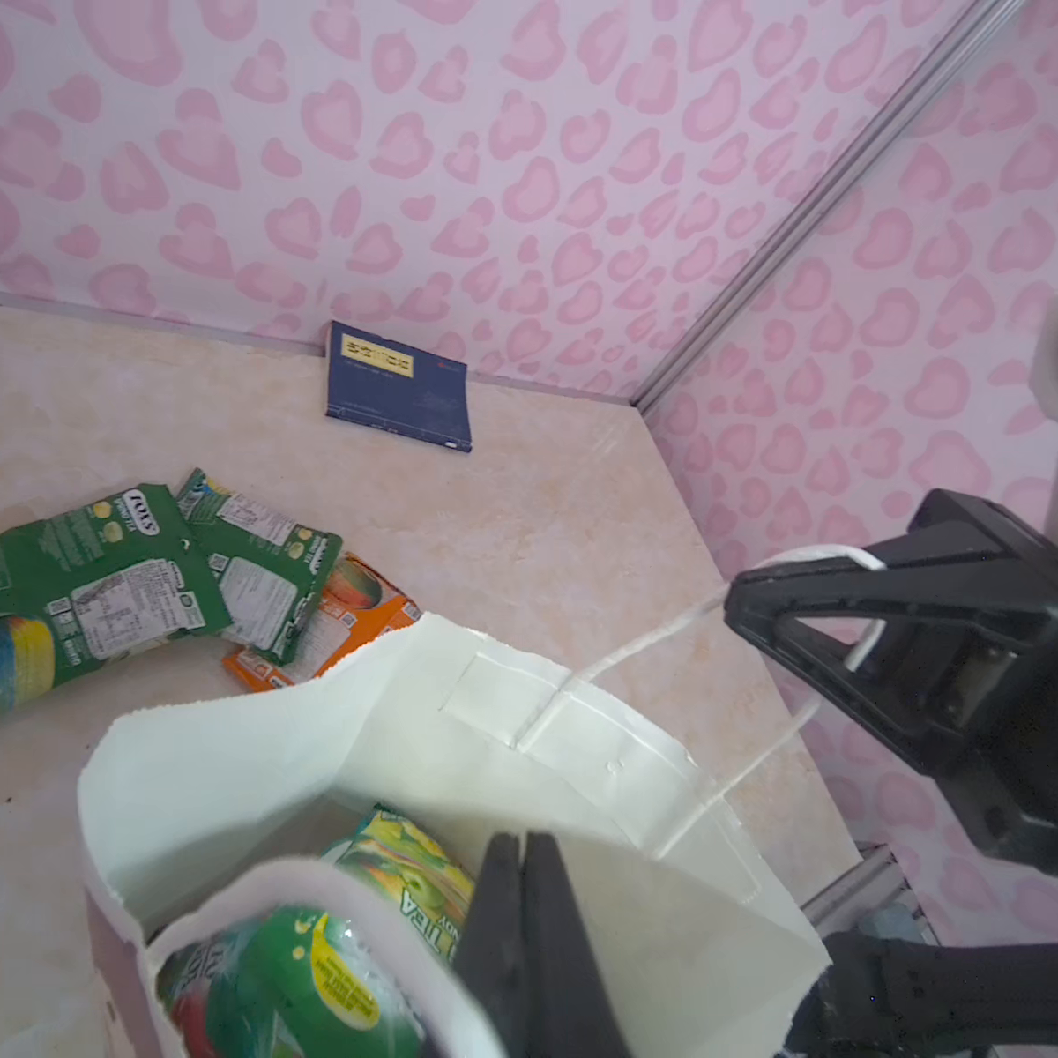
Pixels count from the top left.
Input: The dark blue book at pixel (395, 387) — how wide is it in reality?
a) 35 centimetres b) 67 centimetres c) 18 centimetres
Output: c
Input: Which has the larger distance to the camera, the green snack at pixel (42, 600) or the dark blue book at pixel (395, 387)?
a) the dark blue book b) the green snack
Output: a
